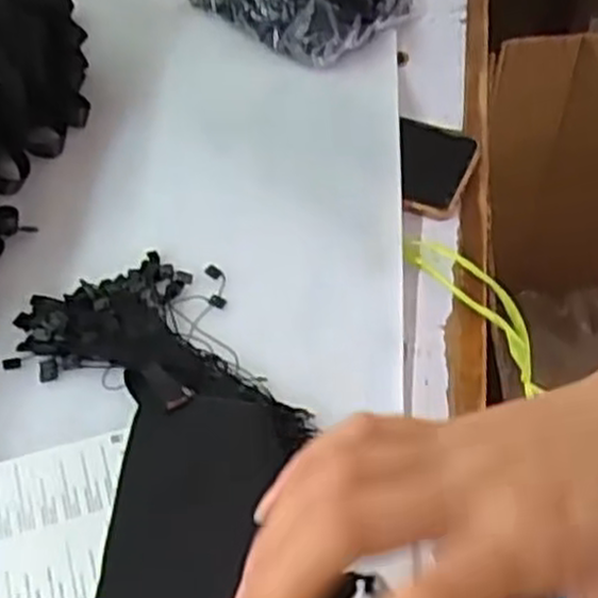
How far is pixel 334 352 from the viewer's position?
1.647ft

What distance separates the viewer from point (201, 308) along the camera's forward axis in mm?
529

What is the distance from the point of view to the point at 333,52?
632 millimetres

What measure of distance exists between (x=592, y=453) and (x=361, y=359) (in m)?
0.279

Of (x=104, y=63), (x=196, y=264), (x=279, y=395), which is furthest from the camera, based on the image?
(x=104, y=63)

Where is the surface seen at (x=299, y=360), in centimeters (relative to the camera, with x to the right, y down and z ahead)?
(0.1, 3.8, 49.9)

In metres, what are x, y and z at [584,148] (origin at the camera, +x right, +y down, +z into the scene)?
(0.368, -0.191, 1.055)

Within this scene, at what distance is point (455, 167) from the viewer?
597 millimetres

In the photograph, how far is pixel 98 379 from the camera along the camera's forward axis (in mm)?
502

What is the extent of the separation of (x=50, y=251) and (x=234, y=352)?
15.1 cm

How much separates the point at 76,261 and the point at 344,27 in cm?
26.7

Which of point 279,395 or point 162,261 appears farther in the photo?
point 162,261

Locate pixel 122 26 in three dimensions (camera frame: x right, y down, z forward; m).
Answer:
(-0.139, -0.216, 0.706)

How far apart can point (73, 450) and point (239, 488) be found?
0.366 ft

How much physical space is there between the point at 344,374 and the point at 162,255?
151mm

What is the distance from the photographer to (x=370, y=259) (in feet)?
1.809

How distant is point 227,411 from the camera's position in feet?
1.458

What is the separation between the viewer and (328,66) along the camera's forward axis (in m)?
0.635

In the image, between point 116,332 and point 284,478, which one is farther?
point 116,332

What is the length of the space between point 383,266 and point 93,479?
22.5 cm

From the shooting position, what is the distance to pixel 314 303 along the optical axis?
1.730 feet

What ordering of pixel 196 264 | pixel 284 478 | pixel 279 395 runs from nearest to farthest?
pixel 284 478 → pixel 279 395 → pixel 196 264

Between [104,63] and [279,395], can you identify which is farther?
[104,63]
